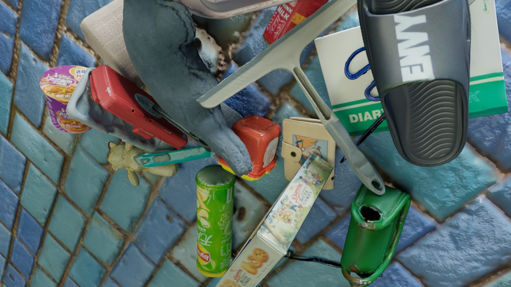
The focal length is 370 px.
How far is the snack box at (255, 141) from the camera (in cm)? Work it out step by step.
Edges: (268, 119), (242, 177)
Real span across the line of sight ≈ 10.0 cm
Apparent span = √((268 − 242)² + (177 − 119)²) = 64 px
Depth = focal length × real span ÷ apparent span = 370 × 10.0 ÷ 64 = 57.8 cm
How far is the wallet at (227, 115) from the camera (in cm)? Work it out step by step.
Edges: (152, 106), (211, 150)
Real span across the line of sight ≈ 11.9 cm
Apparent span = √((211 − 152)² + (150 − 106)²) = 74 px
Depth = focal length × real span ÷ apparent span = 370 × 11.9 ÷ 74 = 59.5 cm
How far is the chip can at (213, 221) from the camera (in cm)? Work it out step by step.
Edges: (215, 165), (215, 277)
Real span across the line of sight ≈ 21.0 cm
Apparent span = 277 − 165 = 112 px
Depth = focal length × real span ÷ apparent span = 370 × 21.0 ÷ 112 = 69.4 cm
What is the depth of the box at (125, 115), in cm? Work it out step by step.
Edges: (76, 86), (187, 142)
Real span across the line of sight ≈ 20.0 cm
Apparent span = √((187 − 76)² + (142 − 86)²) = 124 px
Depth = focal length × real span ÷ apparent span = 370 × 20.0 ÷ 124 = 59.7 cm
